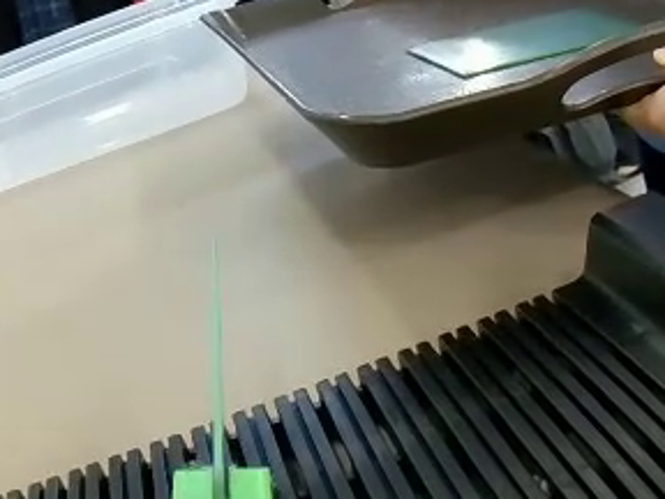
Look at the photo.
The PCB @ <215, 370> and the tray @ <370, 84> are 0.180 m apart.
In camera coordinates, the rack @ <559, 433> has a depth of 0.242 m.
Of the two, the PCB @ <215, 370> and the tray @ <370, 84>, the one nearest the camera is the PCB.
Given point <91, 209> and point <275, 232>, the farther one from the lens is point <91, 209>.
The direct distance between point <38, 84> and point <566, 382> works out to 0.565 m.
